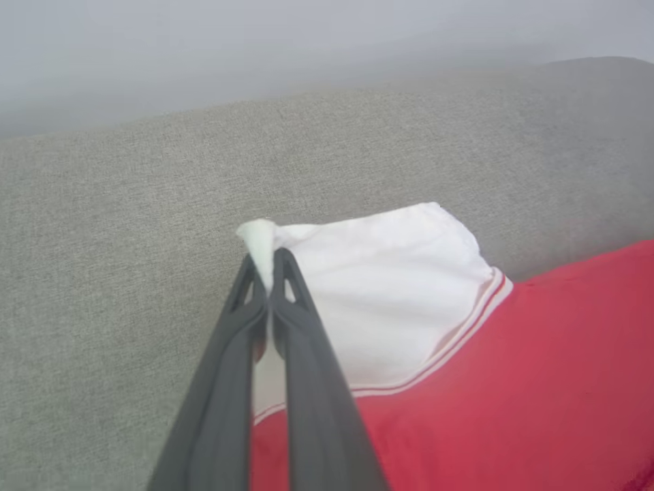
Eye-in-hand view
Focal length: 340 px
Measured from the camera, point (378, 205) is 0.27 metres away.
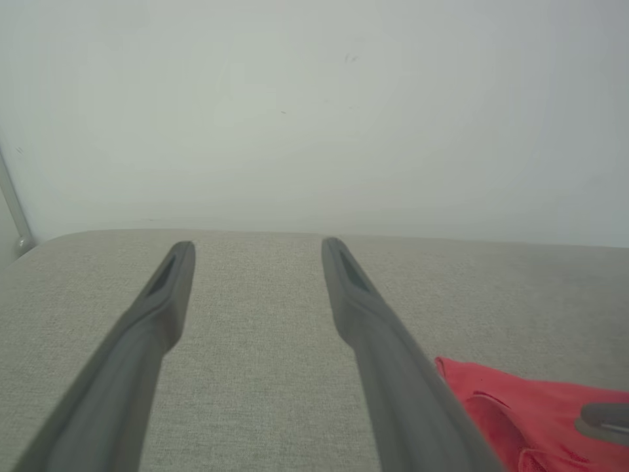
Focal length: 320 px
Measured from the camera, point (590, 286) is 0.45 metres away.
